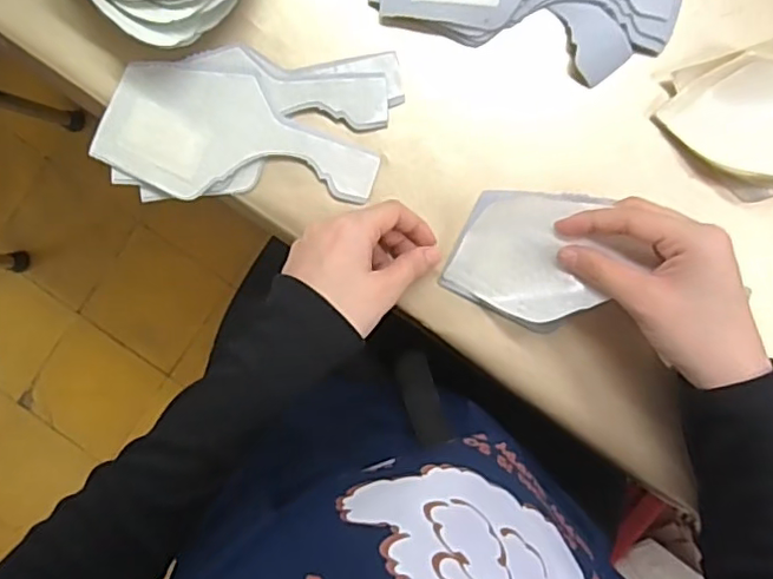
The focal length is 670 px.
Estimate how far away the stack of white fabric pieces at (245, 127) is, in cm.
44.0
